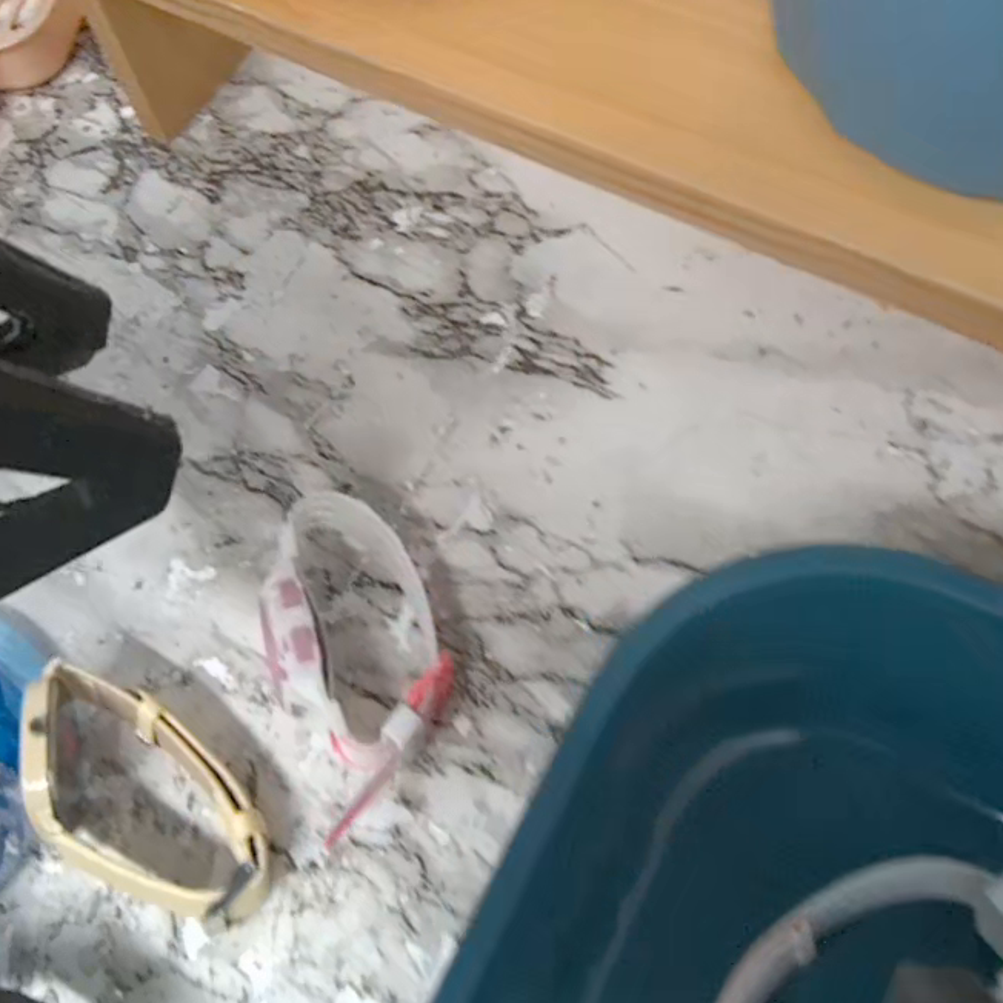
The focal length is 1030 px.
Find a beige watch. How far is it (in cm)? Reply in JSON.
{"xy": [71, 682], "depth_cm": 26.0}
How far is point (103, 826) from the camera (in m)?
0.258
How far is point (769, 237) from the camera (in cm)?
21.6
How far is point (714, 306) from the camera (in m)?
0.293
